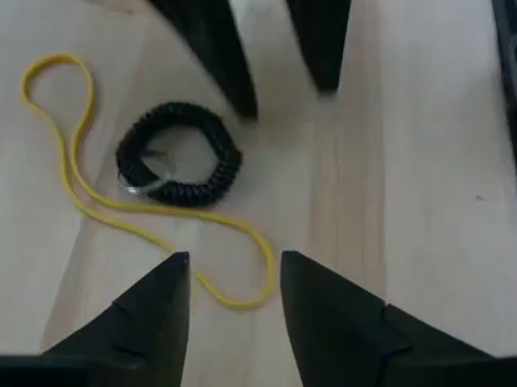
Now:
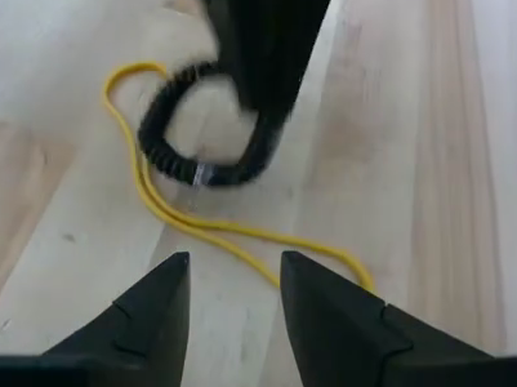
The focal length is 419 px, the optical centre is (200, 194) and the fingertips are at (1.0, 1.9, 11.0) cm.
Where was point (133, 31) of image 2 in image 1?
[48, 24]
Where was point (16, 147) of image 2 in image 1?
out of view
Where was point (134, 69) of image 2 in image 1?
[49, 62]
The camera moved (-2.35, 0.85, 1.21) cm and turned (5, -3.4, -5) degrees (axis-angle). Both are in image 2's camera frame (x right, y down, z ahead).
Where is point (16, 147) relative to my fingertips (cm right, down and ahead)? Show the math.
Match in image 1: out of view, so can't triangulate
Estimated depth ~ 16.5 cm
Right of the camera = (x - centre x) * depth / focal length = (16 - 200) * 16.5 / 419 = -7.2 cm
Down from the camera = (y - centre y) * depth / focal length = (147 - 194) * 16.5 / 419 = -1.9 cm
From the fingertips = (right, down, depth) - fingertips = (-7.2, -1.9, 16.5) - (1.0, 1.9, 11.0) = (-8.2, -3.8, 5.5) cm
Between the fingers? no
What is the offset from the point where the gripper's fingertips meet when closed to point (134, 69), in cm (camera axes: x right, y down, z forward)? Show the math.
Match in image 1: (49, 62)
Lens distortion: small
With the camera's turn undone = (49, 62) rotated by (-5, 3.4, 5) degrees = (90, 92)
Shift in x = 90 - 134 = -44 px
Pixels from centre = 90 - 200 = -110 px
Depth = (focal length * move right - pixels from centre * move ahead) / shift = (419 * (-2.35) - (-110) * 1.21) / (-44) = (-984.65 - (-133.1)) / (-44) = -851.55 / (-44) = 19.4 cm
Right of the camera = (x - centre x) * depth / focal length = (134 - 200) * 19.4 / 419 = -3.1 cm
Down from the camera = (y - centre y) * depth / focal length = (69 - 194) * 19.4 / 419 = -5.8 cm
From the fingertips = (right, down, depth) - fingertips = (-3.1, -5.8, 19.4) - (1.0, 1.9, 11.0) = (-4.1, -7.7, 8.4) cm
Between the fingers? no
